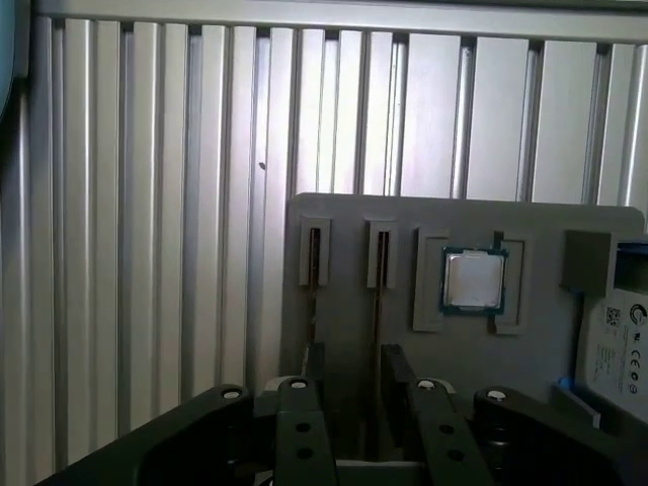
**What's the camera's distance to the surface at x=64, y=231?**
0.239 m.

**Looking at this photo, what's the depth of the surface at x=272, y=126?**
0.233 m.

**The surface at x=100, y=47 and the surface at x=575, y=435: which one is nearer to the camera?**
The surface at x=575, y=435.

**How far is the surface at x=148, y=99 from where the picture was taken?**
0.233 m.

**Is the gap between the camera and the surface at x=616, y=92 smaller than 0.1 m?**
No.

**What's the range from the camera to the surface at x=72, y=142?**
0.235 m.

**Distance from the surface at x=148, y=99 to the surface at x=616, y=92?**
0.273 m.

